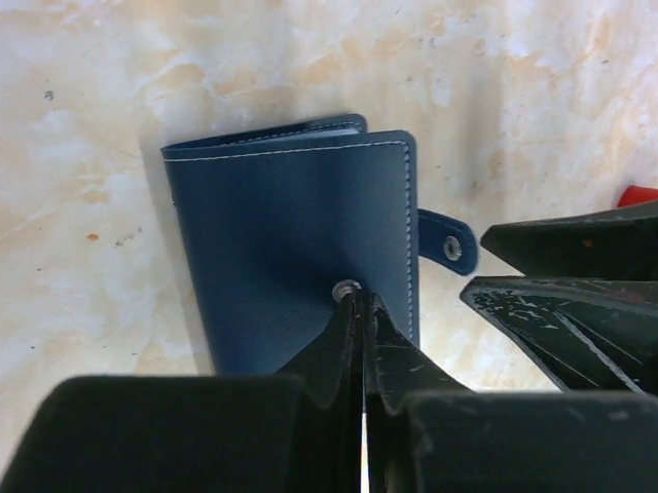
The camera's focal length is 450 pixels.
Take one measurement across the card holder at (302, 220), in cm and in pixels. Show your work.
Physical size ≈ 9.6 cm
Edge pixels: (189, 265), (441, 215)
Apparent size = √((441 − 189)² + (265 − 215)²) = 257 px
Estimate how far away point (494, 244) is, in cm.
21.1
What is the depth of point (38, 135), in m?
0.120
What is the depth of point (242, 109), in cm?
15.1
